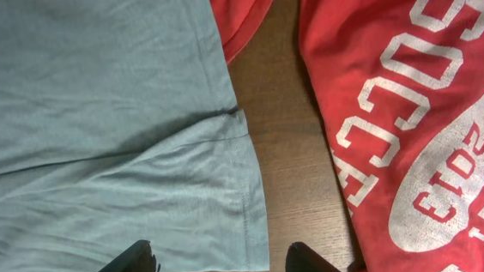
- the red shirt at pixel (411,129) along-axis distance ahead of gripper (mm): 134
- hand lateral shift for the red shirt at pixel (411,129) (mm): right 150
